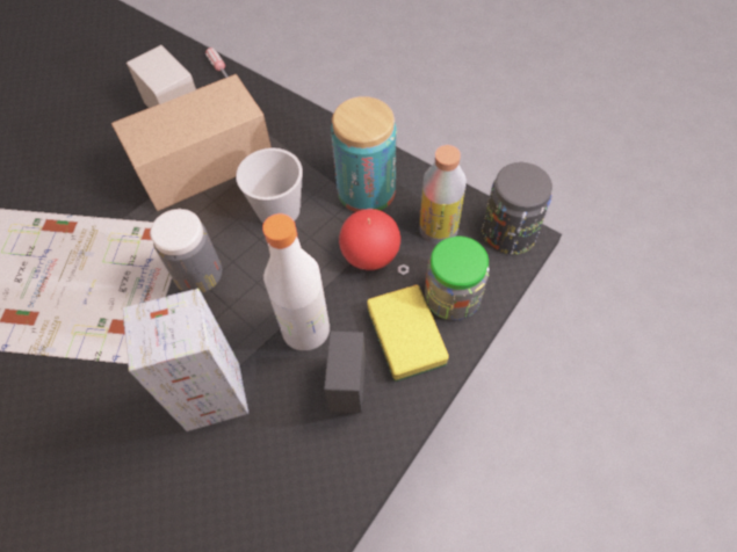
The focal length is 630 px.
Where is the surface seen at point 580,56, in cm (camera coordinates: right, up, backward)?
(77.5, 80.2, -227.6)

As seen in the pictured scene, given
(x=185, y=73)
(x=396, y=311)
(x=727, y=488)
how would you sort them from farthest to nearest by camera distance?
(x=727, y=488) → (x=185, y=73) → (x=396, y=311)

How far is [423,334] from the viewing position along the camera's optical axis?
2.548 ft

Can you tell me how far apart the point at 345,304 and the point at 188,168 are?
0.290 metres

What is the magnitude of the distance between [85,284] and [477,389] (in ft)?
3.543

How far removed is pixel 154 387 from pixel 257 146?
41.5cm

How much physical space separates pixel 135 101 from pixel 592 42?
1.858m

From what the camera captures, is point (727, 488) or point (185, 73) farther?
point (727, 488)

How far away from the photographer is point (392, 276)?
0.849 metres

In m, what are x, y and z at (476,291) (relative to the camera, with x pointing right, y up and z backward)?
(0.130, -0.019, -0.753)

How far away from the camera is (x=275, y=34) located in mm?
2367

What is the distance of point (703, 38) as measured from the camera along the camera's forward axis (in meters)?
2.309

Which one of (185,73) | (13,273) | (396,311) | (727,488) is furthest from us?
(727,488)

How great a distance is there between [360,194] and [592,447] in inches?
41.95

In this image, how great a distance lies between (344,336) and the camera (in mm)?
720

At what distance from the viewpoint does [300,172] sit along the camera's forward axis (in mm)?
835

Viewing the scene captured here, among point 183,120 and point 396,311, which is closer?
point 396,311

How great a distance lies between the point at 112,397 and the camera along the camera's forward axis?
0.775m

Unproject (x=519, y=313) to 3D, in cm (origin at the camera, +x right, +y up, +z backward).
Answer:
(42.5, -10.6, -176.1)

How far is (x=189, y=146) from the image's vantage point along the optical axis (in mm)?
849

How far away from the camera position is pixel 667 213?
6.294 feet

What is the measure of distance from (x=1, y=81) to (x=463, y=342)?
862 millimetres
